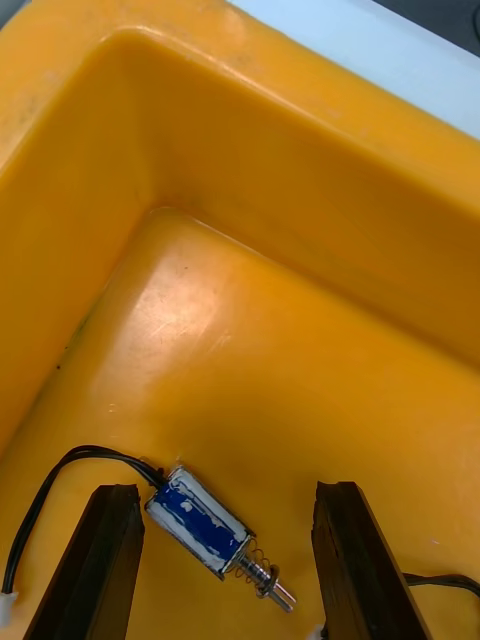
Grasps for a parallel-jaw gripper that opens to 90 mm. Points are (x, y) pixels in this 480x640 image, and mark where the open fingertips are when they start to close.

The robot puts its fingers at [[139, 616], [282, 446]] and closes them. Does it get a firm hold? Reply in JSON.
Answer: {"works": true}

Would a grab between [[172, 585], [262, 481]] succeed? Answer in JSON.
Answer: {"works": true}

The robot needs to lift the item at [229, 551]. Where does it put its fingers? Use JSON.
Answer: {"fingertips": [[177, 585], [260, 482]]}

